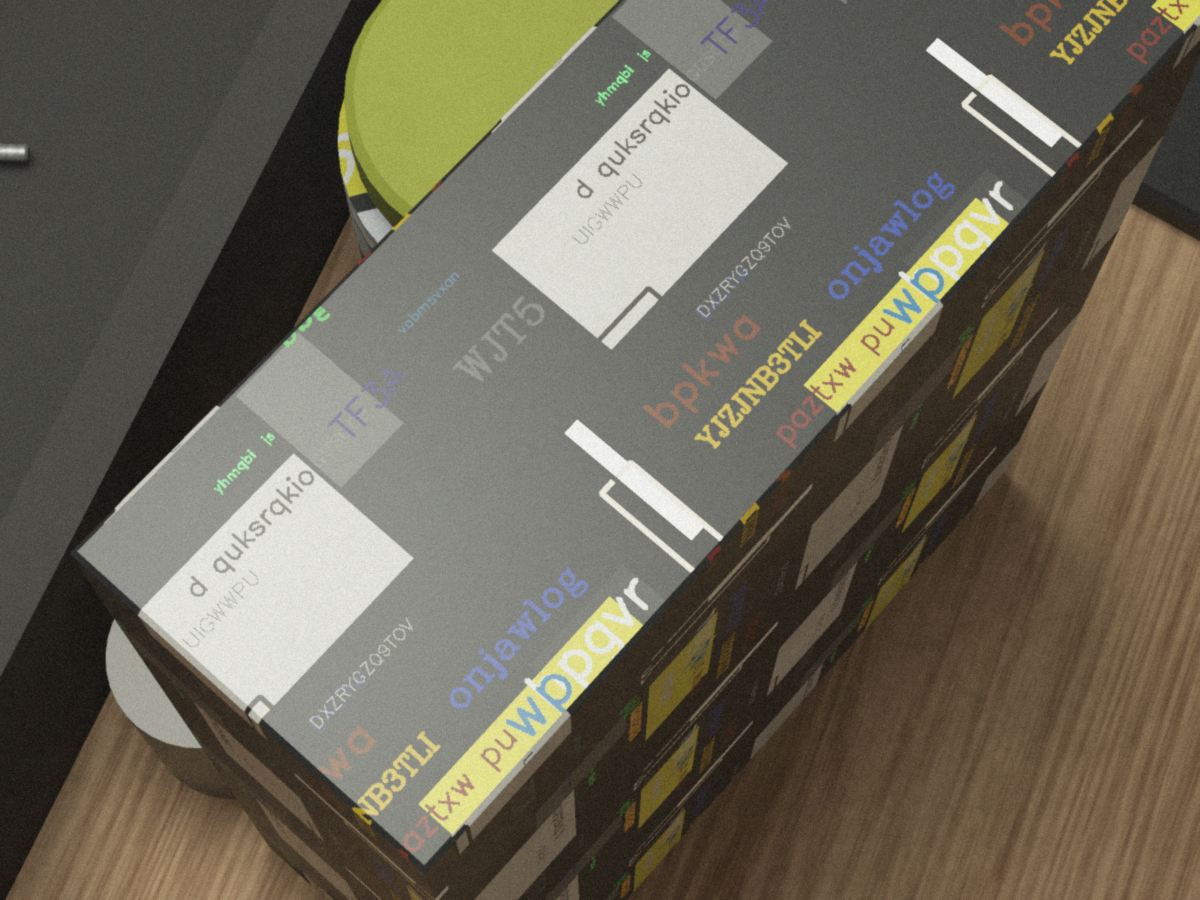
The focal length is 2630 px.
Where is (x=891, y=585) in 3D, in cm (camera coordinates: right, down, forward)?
(6.1, 2.8, 55.1)

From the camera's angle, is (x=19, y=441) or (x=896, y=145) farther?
(x=19, y=441)

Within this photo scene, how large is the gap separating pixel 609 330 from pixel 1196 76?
0.290m

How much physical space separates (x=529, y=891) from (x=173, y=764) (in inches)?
5.40

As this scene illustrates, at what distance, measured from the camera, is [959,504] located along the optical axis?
551 millimetres

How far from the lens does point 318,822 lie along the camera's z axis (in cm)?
39.6

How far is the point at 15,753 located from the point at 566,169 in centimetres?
21.5

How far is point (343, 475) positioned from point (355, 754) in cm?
3.8

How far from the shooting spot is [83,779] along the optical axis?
560 mm

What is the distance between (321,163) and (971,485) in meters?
0.154

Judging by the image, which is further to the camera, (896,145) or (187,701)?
(187,701)

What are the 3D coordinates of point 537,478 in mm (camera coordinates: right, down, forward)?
(-8, 4, 348)

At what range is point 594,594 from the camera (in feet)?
1.125

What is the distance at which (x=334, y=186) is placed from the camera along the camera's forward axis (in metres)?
0.579

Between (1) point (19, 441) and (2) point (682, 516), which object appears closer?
(2) point (682, 516)

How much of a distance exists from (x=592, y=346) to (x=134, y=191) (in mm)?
272

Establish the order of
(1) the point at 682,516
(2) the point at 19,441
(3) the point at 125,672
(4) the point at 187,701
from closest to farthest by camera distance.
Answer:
(1) the point at 682,516, (4) the point at 187,701, (3) the point at 125,672, (2) the point at 19,441

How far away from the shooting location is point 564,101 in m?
0.366

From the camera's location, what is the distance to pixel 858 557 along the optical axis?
472 millimetres

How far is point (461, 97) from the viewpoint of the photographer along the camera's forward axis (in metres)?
0.501

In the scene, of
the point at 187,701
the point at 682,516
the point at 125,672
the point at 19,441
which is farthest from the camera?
the point at 19,441

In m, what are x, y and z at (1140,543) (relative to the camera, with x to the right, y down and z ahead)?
(0.119, 0.021, 0.577)

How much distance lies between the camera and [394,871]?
0.363 meters
